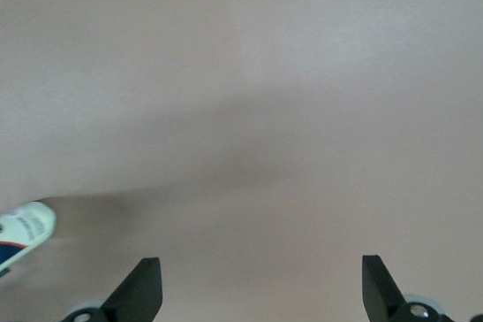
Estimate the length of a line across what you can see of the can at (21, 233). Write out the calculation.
Actual size ≈ 6.5 cm
Edges: (7, 213), (32, 249)
Size in pixels = √((32 − 7)² + (249 − 213)²) = 44 px
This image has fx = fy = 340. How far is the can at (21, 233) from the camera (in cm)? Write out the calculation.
Depth = focal length × actual size / size in pixels = 340 × 6.5 / 44 = 50.2 cm
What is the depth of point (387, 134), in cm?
54.2
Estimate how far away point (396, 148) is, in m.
0.546
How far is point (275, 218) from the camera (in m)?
0.576
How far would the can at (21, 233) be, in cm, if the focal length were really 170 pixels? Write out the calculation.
Depth = focal length × actual size / size in pixels = 170 × 6.5 / 44 = 25.1 cm
